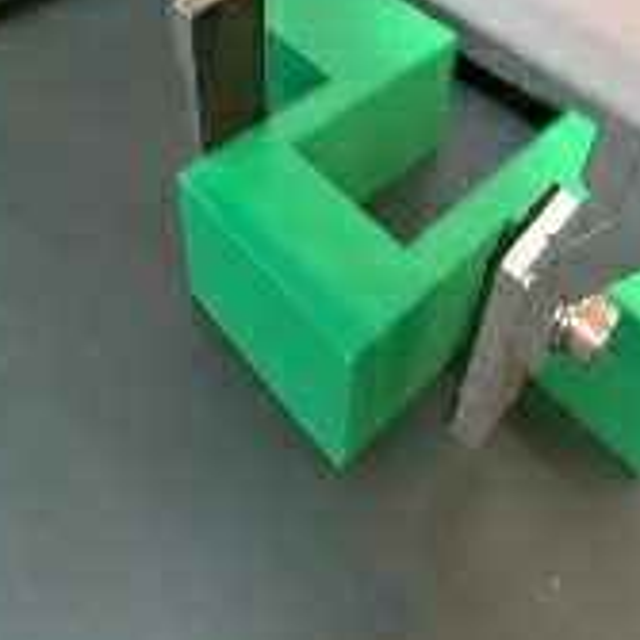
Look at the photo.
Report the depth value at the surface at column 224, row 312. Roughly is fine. roughly 0.16 m
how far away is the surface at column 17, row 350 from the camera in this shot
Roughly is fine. roughly 0.16 m
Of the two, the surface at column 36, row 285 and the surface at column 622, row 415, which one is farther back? the surface at column 36, row 285
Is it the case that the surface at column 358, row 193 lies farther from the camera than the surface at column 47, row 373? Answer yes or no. yes
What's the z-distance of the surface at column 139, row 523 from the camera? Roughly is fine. roughly 0.13 m
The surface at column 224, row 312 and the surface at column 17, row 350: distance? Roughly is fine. roughly 0.06 m
